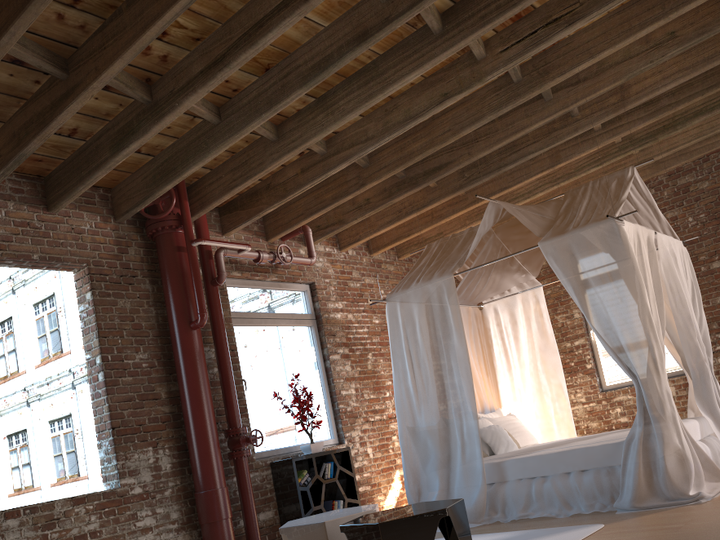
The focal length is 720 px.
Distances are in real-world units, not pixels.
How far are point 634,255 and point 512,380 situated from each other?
2.85 metres

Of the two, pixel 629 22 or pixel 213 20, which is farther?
pixel 629 22

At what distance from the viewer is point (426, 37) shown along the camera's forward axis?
505cm

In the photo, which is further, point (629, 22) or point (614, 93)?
point (614, 93)

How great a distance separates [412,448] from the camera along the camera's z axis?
6.24 metres

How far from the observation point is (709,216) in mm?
8219

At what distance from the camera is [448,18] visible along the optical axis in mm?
4949

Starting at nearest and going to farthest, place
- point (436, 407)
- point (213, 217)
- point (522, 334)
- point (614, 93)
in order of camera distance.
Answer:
point (436, 407)
point (614, 93)
point (213, 217)
point (522, 334)

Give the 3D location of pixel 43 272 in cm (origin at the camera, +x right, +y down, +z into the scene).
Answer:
(-1177, 11, 2720)

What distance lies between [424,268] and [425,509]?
3.67 m

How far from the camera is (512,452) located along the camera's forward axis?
6.40m

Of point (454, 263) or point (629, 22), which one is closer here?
point (629, 22)

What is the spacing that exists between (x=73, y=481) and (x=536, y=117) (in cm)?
2394

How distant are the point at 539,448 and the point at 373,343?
2.76 m

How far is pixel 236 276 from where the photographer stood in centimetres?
714

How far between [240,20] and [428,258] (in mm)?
3188

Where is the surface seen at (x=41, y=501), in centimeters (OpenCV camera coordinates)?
(-1198, 869, 2663)

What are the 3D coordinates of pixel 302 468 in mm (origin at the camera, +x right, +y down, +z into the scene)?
(-552, 1906, 6778)

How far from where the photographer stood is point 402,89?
583cm

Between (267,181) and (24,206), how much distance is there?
2078 mm

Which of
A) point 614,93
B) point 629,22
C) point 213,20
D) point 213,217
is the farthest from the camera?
point 213,217

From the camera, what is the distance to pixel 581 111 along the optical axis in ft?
22.2

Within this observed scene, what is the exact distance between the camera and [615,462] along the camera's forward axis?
5.22 m
